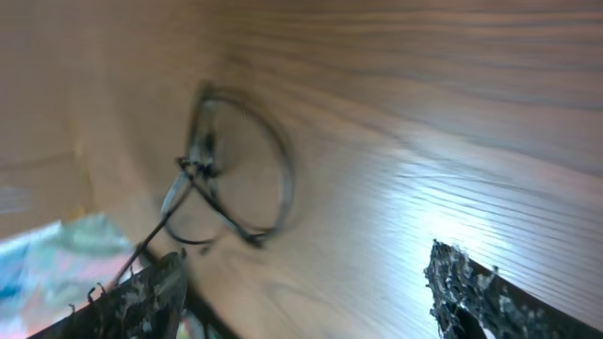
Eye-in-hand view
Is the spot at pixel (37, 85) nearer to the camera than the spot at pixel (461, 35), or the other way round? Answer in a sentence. The spot at pixel (461, 35) is in front.
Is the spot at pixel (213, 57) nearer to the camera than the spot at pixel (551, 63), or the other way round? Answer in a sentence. The spot at pixel (551, 63) is in front.
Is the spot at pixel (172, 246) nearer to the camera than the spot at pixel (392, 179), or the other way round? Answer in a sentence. The spot at pixel (392, 179) is in front.
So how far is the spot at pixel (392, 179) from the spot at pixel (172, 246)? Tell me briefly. ~49.3 cm
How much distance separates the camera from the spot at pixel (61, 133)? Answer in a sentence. It's about 83.2 cm away.
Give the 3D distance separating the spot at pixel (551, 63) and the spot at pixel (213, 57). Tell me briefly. Somewhere around 27.8 cm.
